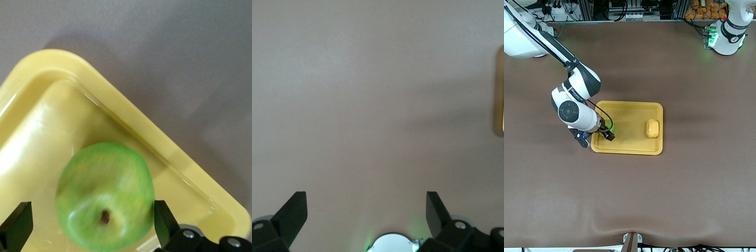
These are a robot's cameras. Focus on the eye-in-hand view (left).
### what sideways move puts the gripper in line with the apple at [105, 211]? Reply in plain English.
Measured left/right from the fingertips, the apple at [105, 211] sits 0.9 cm to the right.

